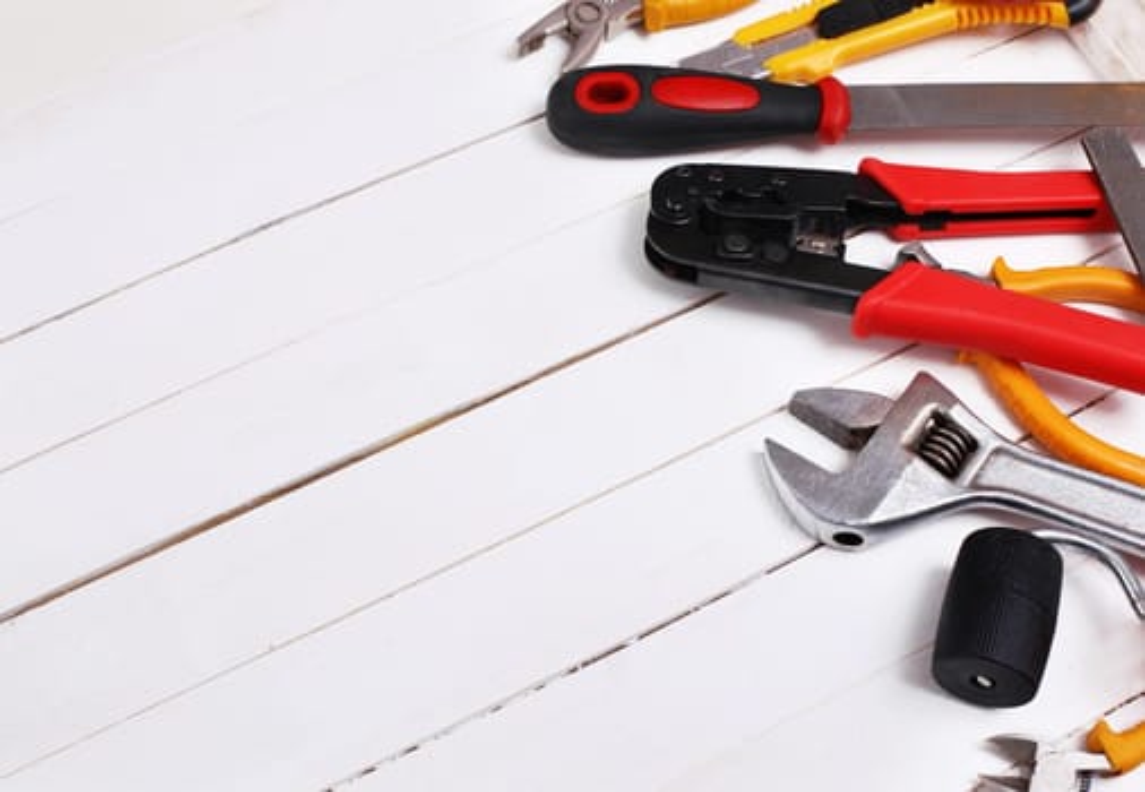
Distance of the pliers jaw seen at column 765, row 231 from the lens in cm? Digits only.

95

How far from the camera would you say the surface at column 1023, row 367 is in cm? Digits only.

95

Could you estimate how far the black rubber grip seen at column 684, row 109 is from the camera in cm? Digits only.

98

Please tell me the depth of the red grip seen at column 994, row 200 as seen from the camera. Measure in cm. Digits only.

96

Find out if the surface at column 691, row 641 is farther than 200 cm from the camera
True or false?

false

